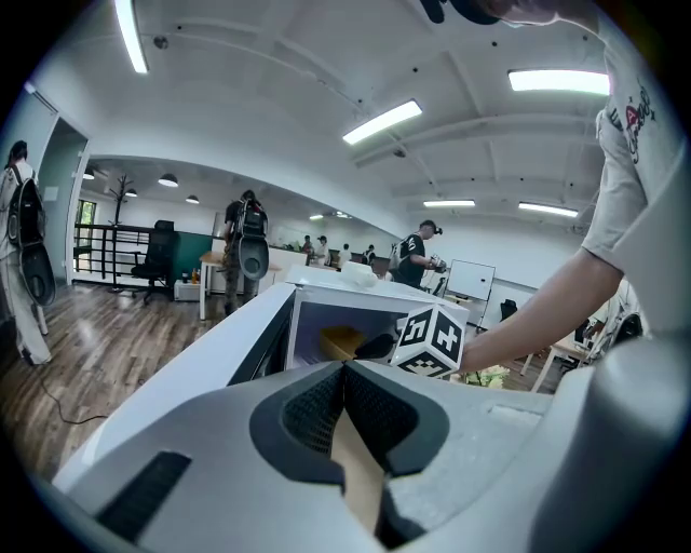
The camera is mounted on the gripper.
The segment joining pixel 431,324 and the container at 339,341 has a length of 0.33 metres.
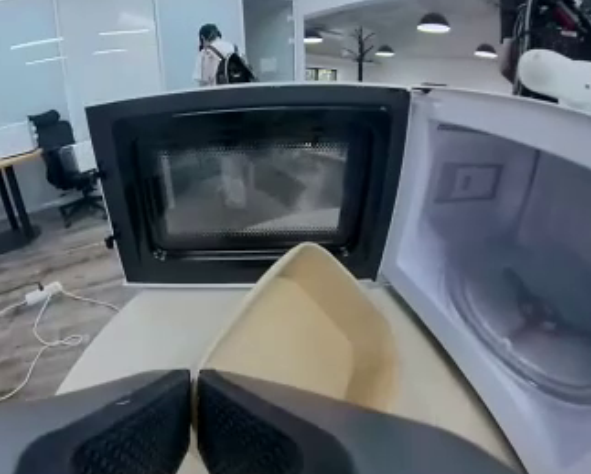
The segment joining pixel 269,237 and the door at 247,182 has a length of 0.08 metres.
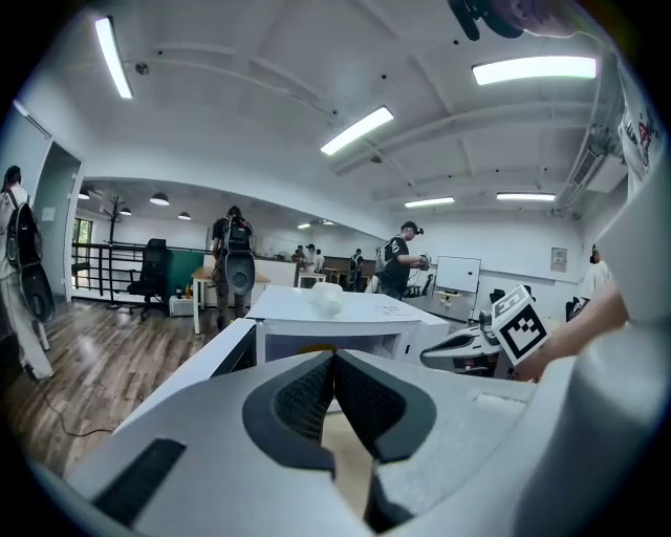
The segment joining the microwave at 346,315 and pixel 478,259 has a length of 4.96 metres.
